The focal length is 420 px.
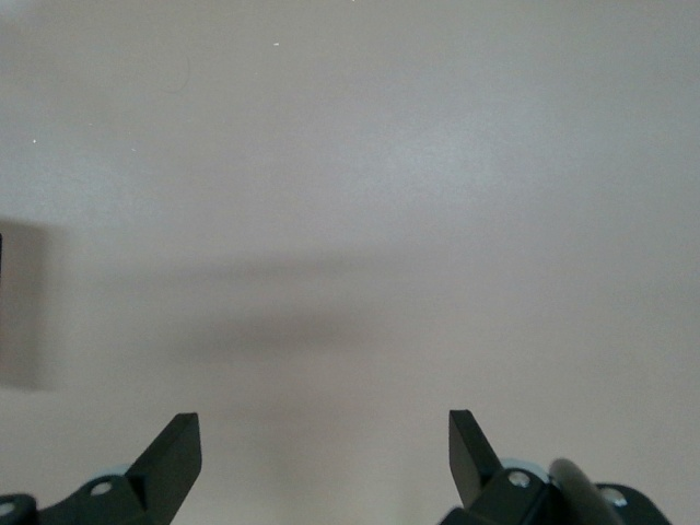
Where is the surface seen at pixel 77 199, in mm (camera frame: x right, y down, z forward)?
(-390, -91, 593)

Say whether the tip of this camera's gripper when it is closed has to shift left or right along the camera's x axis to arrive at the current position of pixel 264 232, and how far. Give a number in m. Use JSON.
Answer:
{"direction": "left", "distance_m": 0.112}

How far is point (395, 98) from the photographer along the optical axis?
1.819 ft

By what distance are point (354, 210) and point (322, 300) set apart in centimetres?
13.4

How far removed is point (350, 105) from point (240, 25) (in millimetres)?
177

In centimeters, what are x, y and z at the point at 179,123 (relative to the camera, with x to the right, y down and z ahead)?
(-23.5, -19.2, 57.1)

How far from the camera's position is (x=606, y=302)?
581 millimetres

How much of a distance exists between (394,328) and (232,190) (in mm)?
296

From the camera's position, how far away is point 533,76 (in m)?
0.54

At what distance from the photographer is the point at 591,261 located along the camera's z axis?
1.882ft

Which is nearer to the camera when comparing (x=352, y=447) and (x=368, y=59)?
(x=368, y=59)

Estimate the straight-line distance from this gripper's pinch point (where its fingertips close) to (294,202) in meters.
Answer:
0.45

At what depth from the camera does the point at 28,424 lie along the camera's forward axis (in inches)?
25.53

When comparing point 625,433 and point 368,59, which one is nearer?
point 368,59

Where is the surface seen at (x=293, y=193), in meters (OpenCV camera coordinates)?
(-0.081, -0.097, 0.579)

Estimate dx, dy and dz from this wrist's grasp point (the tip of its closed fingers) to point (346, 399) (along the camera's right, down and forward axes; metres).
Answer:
(0.001, 0.139, 0.455)

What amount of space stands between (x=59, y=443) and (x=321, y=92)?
0.66 m

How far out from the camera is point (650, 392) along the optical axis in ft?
1.96

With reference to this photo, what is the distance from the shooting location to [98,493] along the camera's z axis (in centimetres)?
10.0

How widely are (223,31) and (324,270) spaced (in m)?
0.34

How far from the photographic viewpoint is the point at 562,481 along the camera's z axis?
17.4 centimetres

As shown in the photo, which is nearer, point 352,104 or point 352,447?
point 352,104

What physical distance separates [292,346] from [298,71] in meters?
0.38

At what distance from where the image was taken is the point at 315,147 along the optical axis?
1.864ft

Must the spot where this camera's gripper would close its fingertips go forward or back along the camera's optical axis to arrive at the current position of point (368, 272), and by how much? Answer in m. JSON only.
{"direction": "forward", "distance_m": 0.426}
